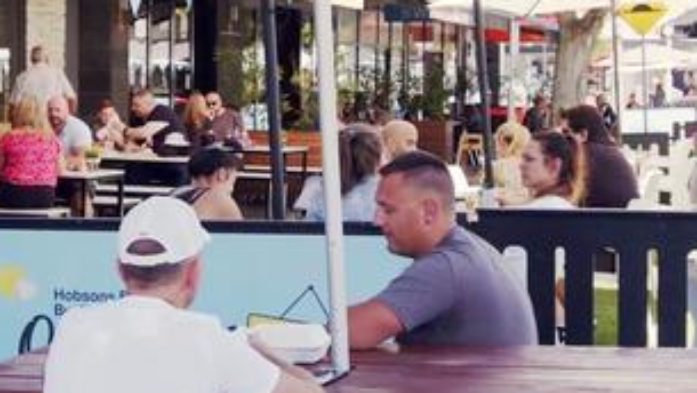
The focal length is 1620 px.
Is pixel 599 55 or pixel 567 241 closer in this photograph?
pixel 567 241

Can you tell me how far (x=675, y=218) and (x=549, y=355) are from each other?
1.49m

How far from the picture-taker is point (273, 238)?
582cm

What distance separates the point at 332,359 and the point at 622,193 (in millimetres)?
4458

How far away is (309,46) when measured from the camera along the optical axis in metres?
27.4

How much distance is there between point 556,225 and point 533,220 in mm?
83

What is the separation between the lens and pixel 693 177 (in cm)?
736

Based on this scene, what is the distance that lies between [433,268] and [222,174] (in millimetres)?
3294

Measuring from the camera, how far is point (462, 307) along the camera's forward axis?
4.59m

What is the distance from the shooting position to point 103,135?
1599 cm

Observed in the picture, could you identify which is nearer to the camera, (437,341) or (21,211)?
(437,341)

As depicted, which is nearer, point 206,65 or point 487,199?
point 487,199

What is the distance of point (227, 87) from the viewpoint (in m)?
24.8

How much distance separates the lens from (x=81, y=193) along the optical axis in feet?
41.4

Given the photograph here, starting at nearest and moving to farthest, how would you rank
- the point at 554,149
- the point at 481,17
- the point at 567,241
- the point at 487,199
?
1. the point at 567,241
2. the point at 554,149
3. the point at 487,199
4. the point at 481,17

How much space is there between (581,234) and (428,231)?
1.46 meters

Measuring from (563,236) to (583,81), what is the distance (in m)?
18.8

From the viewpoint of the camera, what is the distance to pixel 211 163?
25.4ft

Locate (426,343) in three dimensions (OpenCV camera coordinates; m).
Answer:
(0.22, 0.42, 4.65)

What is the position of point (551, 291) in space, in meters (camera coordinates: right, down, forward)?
(0.74, 0.35, 6.00)

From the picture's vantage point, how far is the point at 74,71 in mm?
20493

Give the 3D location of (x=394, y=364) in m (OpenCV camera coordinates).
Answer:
(0.12, 0.45, 4.32)

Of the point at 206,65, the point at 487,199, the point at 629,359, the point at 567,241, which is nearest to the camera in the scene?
the point at 629,359
